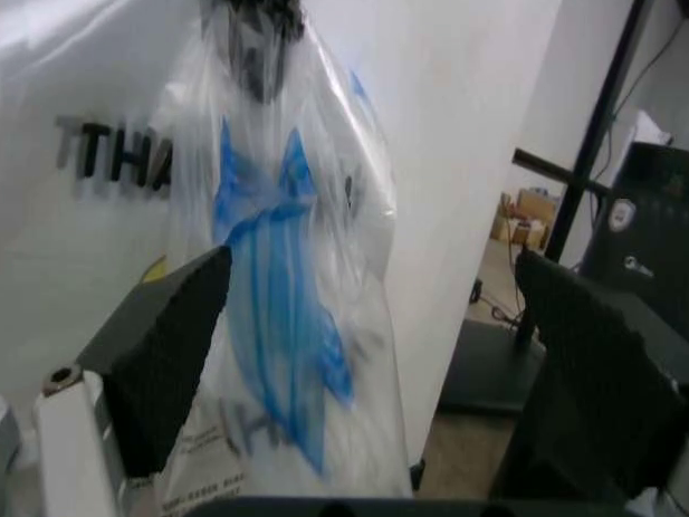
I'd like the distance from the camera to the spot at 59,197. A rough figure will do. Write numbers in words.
Two hundred thirty-seven millimetres
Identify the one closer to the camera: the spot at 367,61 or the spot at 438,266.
The spot at 367,61
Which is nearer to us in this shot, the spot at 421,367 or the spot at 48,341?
The spot at 48,341
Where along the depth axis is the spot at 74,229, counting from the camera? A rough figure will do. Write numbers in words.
Two hundred fifty millimetres
